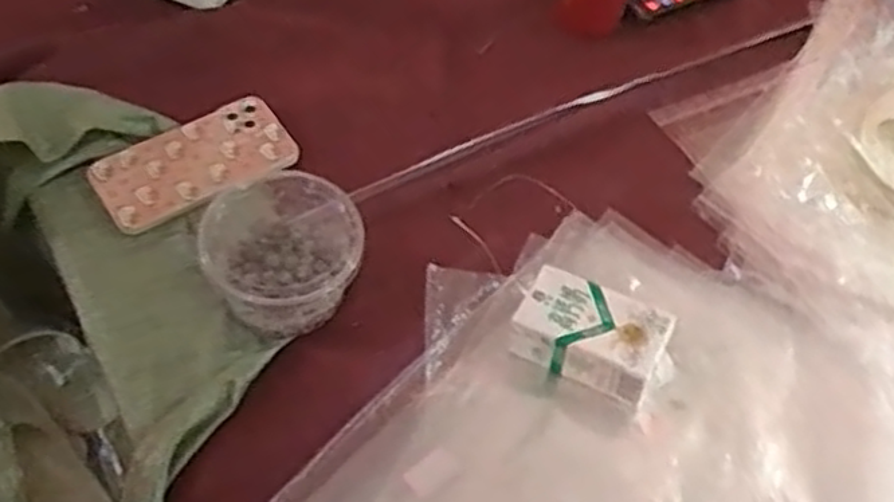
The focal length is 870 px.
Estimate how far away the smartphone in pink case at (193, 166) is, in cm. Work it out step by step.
Edge pixels: (102, 204), (282, 124)
True size ≈ 16.9 cm
Size in the image = √((282 - 102)² + (204 - 124)²) = 197 px
Depth = focal length × true size / size in the image = 870 × 16.9 / 197 = 74.6 cm
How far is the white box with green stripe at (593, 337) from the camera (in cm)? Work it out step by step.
Edge pixels: (520, 303), (657, 364)
True size ≈ 11.4 cm
Size in the image = √((657 - 520)² + (364 - 303)²) = 150 px
Depth = focal length × true size / size in the image = 870 × 11.4 / 150 = 66.1 cm
